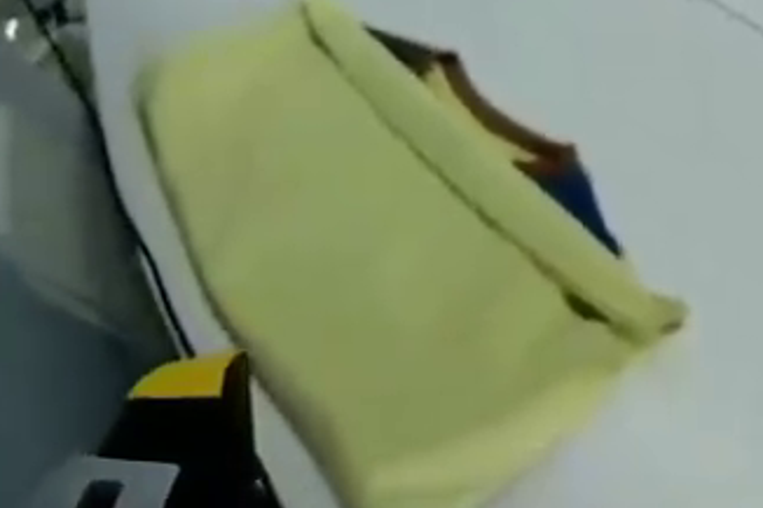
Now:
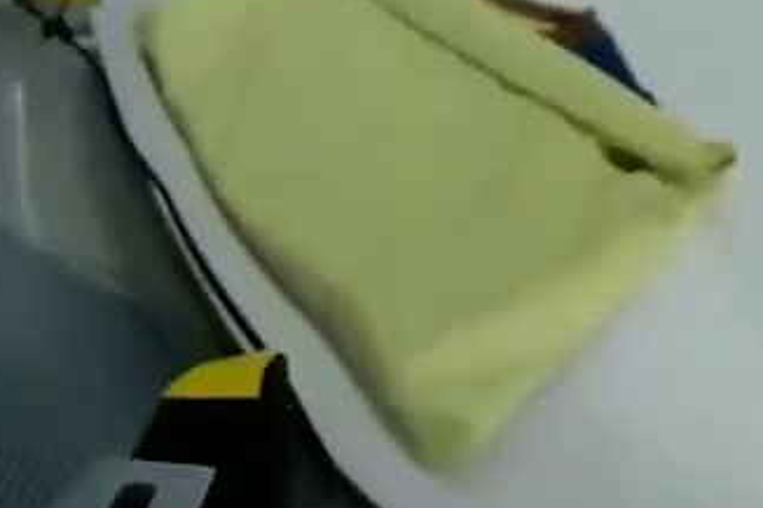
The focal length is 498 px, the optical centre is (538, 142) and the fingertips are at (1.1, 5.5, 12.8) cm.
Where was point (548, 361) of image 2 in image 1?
[495, 481]
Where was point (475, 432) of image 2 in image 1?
out of view
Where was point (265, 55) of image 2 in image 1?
[261, 146]
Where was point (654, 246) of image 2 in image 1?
[598, 395]
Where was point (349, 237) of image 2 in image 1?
[326, 350]
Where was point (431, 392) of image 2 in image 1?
[389, 497]
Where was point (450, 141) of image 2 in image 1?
[424, 269]
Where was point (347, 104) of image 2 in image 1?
[332, 215]
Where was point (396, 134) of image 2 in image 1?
[375, 255]
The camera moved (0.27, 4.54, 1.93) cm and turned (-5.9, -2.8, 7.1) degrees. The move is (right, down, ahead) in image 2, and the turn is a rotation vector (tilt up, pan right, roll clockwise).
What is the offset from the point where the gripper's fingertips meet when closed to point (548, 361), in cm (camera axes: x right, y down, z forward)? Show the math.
Same point in image 1: (495, 481)
Lens distortion: too large to triangulate
Depth by eye ≈ 16.3 cm
Right of the camera ≈ 0.4 cm
Down from the camera ≈ 7.7 cm
Offset = (right, down, depth) - fingertips = (0.4, 7.7, 16.3) - (1.1, 5.5, 12.8) = (-0.7, 2.2, 3.5) cm
Would closing now pinch that exact spot? no
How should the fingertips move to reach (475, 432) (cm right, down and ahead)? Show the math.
Same point in image 1: out of view, so can't triangulate
Depth by eye ≈ 14.3 cm
Right of the camera ≈ -2.1 cm
Down from the camera ≈ 9.6 cm
Offset = (right, down, depth) - fingertips = (-2.1, 9.6, 14.3) - (1.1, 5.5, 12.8) = (-3.2, 4.1, 1.5) cm
Would closing now pinch that exact spot? no
